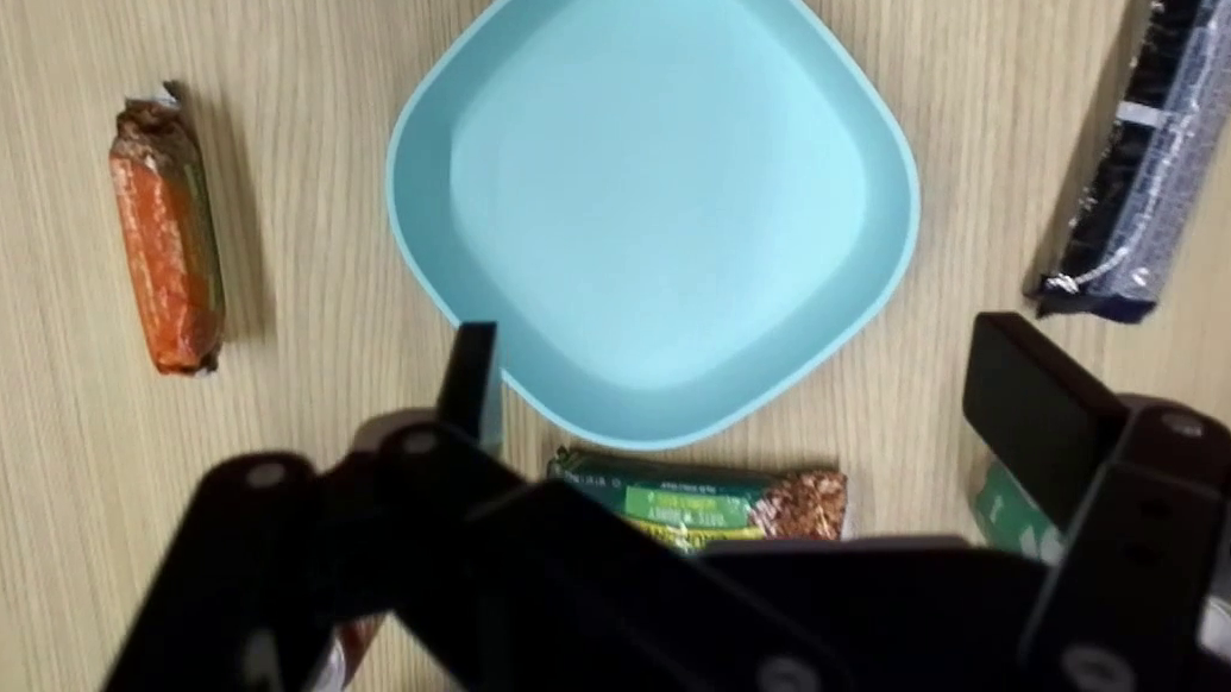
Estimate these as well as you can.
Prompt: Tell me the distance from the camera to the pale blue tray. Reply in plain English.
Response: Maybe 364 mm.

Prompt: 300 mm of clearance, enough for the pale blue tray?
Response: Yep.

Prompt: wondering how long the orange bar near (165, 240) is
Reply in plain English.
Response: About 120 mm, I think.

Prompt: dist the pale blue tray near (659, 180) to the green wrapped bar near (689, 501)? Reply in plain English.
Response: approx 138 mm

